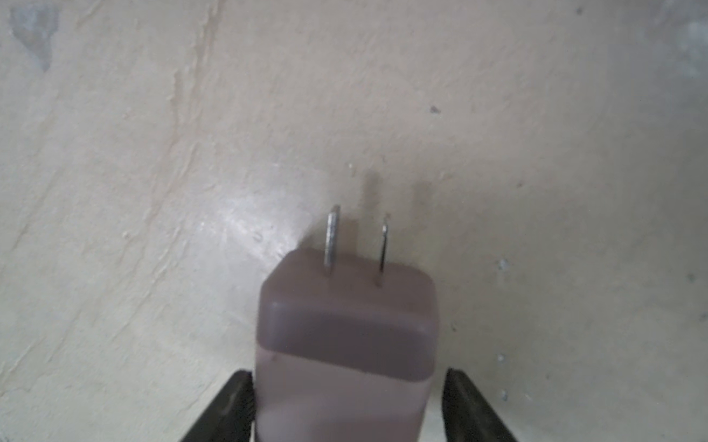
the plug at pixel (345, 336) depth value: 8 centimeters
distance from camera to the beige table at pixel (62, 152): 11 centimeters
greater camera distance (the spot at pixel (165, 49), the spot at pixel (250, 364)): The spot at pixel (250, 364)
the spot at pixel (307, 297) observed depth: 8 centimeters
the spot at pixel (570, 152) distance from viewpoint: 9 centimeters
the spot at pixel (127, 16) z-depth: 10 centimeters
distance camera to the spot at pixel (447, 307): 10 centimeters
the spot at pixel (412, 118) depth value: 9 centimeters
